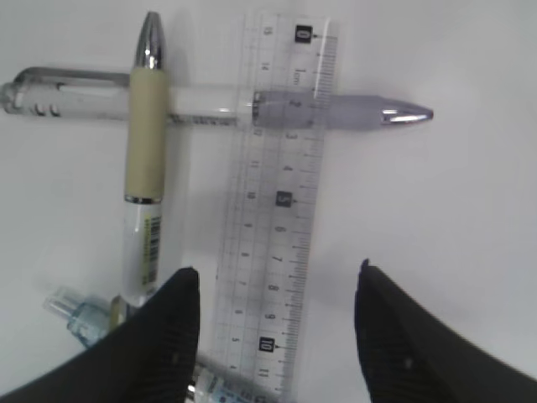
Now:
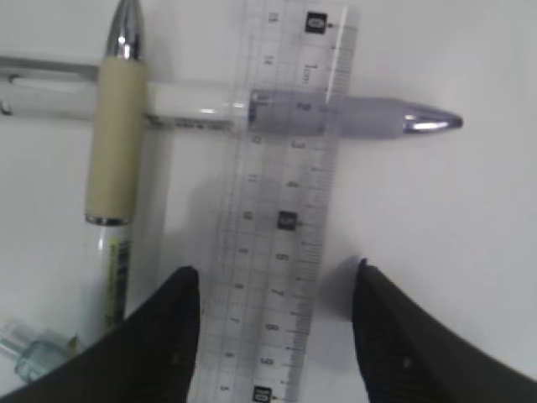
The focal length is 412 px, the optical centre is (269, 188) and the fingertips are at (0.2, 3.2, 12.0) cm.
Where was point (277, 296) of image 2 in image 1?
[277, 262]
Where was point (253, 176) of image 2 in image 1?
[256, 163]
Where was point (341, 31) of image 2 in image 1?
[324, 40]
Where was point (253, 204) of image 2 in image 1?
[256, 186]
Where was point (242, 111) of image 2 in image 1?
[247, 109]
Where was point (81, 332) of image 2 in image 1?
[123, 292]
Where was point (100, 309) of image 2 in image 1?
[137, 272]
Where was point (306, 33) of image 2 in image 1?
[296, 42]
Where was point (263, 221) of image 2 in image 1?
[264, 200]
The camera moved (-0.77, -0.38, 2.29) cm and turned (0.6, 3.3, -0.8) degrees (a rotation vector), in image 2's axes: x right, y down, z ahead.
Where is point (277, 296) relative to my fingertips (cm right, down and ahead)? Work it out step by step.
Same point in image 1: (277, 262)
Lens distortion: small
With the camera's turn undone = (277, 262) rotated by (-0.6, -3.3, 0.8) degrees = (252, 266)
Disparity in y = 266 - 296 = -30 px
Pixels from centre = 266 - 188 = 78 px
Depth = (focal length * move down - pixels from centre * move ahead) / disparity = (412 * (-0.38) - 78 * 2.29) / (-30) = (-156.56 - 178.62) / (-30) = -335.18 / (-30) = 11.2 cm
Right of the camera = (x - centre x) * depth / focal length = (277 - 269) * 11.2 / 412 = 0.2 cm
Down from the camera = (y - centre y) * depth / focal length = (296 - 188) * 11.2 / 412 = 2.9 cm
Offset = (right, down, depth) - fingertips = (0.2, 2.9, 11.2) - (0.2, 3.2, 12.0) = (0.0, -0.3, -0.8) cm
Is that point where the fingertips would close? yes
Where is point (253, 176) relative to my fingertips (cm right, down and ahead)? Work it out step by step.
Same point in image 1: (256, 163)
Lens distortion: small
With the camera's turn undone = (256, 163) rotated by (-0.6, -3.3, 0.8) degrees = (233, 167)
Disparity in x = 233 - 253 = -20 px
Pixels from centre = 233 - 269 = -36 px
Depth = (focal length * move right - pixels from centre * move ahead) / disparity = (412 * (-0.77) - (-36) * 2.29) / (-20) = (-317.24 - (-82.44)) / (-20) = -234.8 / (-20) = 11.7 cm
Right of the camera = (x - centre x) * depth / focal length = (253 - 269) * 11.7 / 412 = -0.5 cm
Down from the camera = (y - centre y) * depth / focal length = (176 - 188) * 11.7 / 412 = -0.3 cm
Offset = (right, down, depth) - fingertips = (-0.5, -0.3, 11.7) - (0.2, 3.2, 12.0) = (-0.7, -3.5, -0.3) cm
Is that point where the fingertips would close? no
